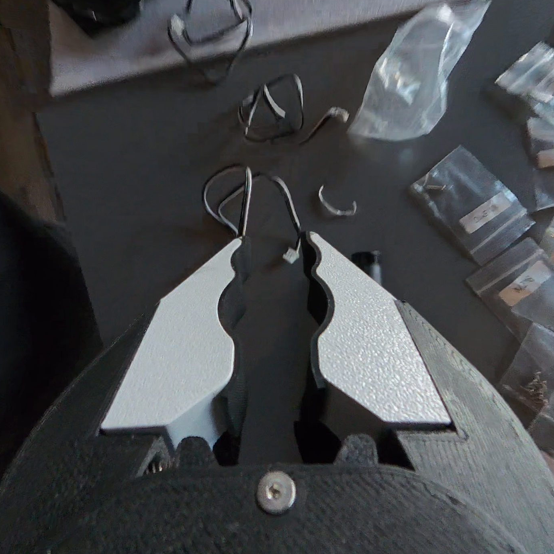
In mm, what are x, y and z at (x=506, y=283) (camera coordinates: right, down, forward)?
(130, 3, 181)

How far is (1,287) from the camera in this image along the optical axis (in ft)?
0.76

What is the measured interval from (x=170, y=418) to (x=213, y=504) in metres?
0.02

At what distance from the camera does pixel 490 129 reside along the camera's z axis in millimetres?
196

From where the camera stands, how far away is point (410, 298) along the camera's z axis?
0.617 feet

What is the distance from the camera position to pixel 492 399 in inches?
2.70

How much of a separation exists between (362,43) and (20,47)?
0.865 ft

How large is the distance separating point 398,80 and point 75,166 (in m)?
0.23

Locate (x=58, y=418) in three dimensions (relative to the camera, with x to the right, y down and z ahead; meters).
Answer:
(-0.044, 0.028, 0.066)

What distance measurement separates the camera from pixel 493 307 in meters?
0.18

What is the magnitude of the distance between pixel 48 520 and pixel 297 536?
0.128ft

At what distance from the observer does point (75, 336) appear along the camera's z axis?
279 millimetres

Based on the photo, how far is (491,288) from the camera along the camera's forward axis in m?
0.18

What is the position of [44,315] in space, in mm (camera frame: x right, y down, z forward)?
(-181, 29, 257)

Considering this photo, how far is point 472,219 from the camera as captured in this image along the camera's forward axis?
0.616 ft

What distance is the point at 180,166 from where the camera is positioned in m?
0.22
